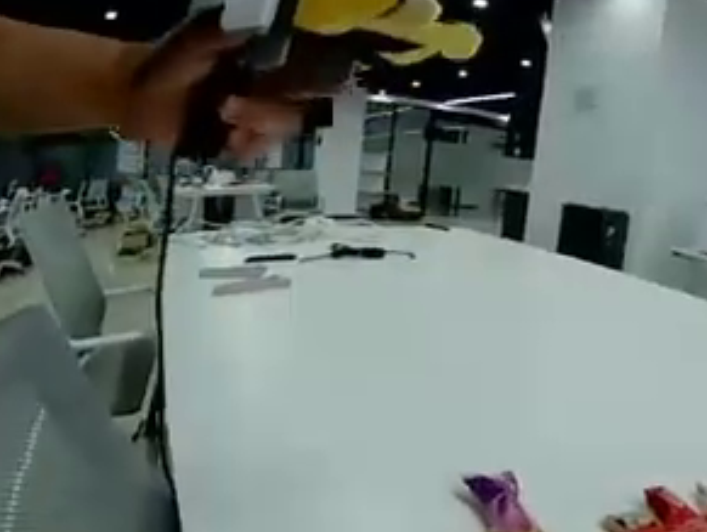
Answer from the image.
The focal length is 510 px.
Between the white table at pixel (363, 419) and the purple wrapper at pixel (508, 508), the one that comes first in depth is the purple wrapper.
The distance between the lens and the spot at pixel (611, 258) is 2644mm.
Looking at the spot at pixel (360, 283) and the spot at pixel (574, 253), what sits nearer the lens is the spot at pixel (360, 283).
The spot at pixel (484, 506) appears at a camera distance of 303mm.
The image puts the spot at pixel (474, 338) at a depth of 686mm.
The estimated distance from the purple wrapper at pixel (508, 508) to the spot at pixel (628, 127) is 3024mm.
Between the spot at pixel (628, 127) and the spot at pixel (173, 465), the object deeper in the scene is the spot at pixel (628, 127).
